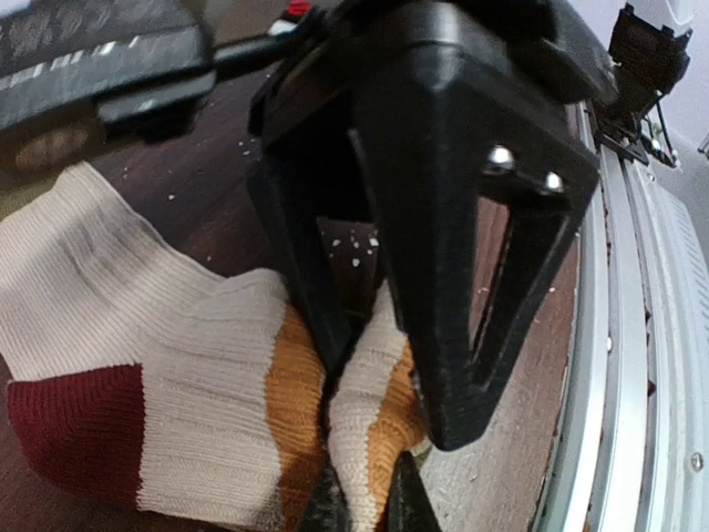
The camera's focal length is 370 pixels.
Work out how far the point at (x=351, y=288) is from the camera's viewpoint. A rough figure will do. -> about 15 cm
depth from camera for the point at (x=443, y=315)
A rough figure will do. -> about 7 cm
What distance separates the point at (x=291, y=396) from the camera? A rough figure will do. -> about 10 cm
